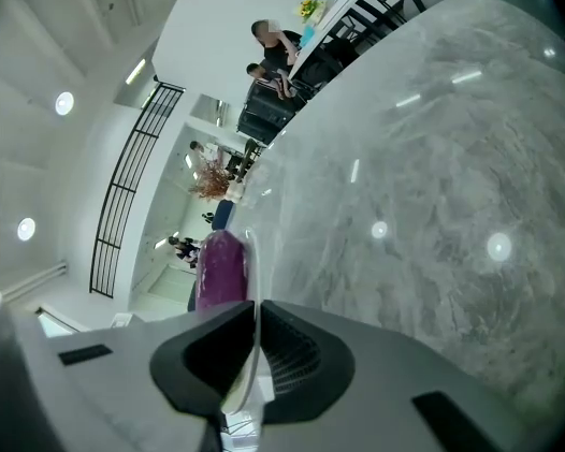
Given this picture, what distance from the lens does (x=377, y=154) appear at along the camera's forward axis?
0.14 meters

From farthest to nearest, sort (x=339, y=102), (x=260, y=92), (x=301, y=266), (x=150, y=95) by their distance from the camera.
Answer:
(x=150, y=95) > (x=260, y=92) > (x=339, y=102) > (x=301, y=266)

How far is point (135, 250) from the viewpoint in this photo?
3.12 m

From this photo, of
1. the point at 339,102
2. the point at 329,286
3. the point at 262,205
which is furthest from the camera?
the point at 262,205

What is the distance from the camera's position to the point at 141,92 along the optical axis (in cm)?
284.5

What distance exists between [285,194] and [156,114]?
5.27m

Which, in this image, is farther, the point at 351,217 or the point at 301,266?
the point at 301,266

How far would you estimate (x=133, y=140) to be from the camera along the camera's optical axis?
9.494 feet

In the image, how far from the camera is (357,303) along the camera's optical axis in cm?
11.2

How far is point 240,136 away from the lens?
13.239 feet

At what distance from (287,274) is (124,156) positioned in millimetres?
5191

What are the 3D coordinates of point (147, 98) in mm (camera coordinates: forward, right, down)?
(2975, -3780, -3796)

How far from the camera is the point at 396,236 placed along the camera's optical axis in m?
0.10

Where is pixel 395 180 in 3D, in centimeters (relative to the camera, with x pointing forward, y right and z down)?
(11.5, 9.0, -3.5)

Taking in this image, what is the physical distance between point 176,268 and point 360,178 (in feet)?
23.21

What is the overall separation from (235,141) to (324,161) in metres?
4.58

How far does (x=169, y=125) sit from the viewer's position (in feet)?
10.36

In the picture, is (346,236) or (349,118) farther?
(349,118)

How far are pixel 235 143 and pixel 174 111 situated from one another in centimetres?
192.0

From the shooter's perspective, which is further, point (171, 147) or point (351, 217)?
point (171, 147)

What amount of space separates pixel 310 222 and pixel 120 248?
196.58 inches

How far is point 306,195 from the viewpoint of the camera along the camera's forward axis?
0.23 metres

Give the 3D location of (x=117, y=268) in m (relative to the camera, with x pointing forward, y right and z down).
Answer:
(2.907, -4.278, 1.172)
